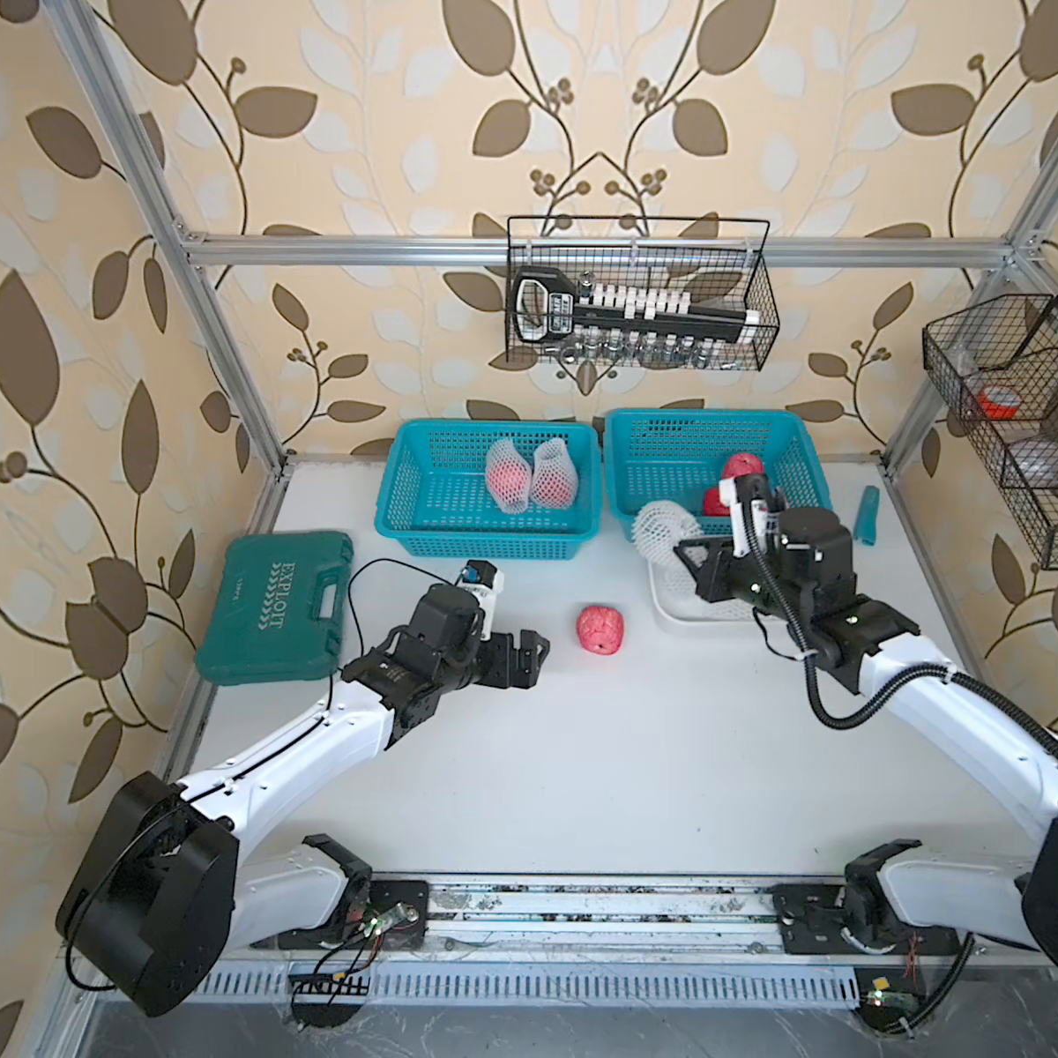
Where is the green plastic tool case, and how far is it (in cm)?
(279, 611), 96.5 cm
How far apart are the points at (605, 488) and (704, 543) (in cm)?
32.8
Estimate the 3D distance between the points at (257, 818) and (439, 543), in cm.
60.0
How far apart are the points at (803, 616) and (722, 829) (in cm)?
35.4
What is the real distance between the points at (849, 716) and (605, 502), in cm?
55.6
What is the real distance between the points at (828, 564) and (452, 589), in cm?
37.2
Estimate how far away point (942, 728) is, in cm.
51.5
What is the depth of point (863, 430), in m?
1.223
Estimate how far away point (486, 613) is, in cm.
76.1
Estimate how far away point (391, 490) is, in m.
1.058
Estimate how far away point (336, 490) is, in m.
1.208
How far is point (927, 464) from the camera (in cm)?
119.7
